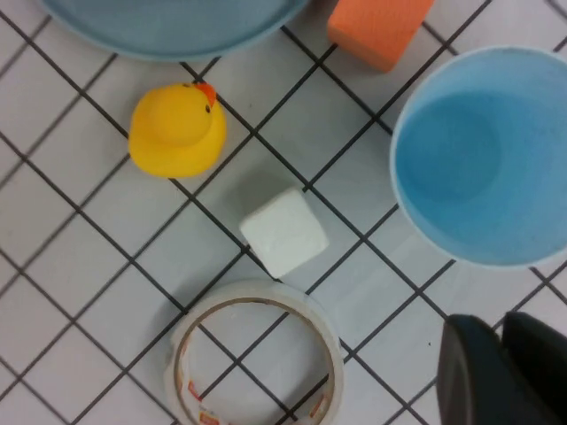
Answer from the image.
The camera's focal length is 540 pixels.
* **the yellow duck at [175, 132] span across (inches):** 1.9
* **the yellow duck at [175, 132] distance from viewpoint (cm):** 25.6
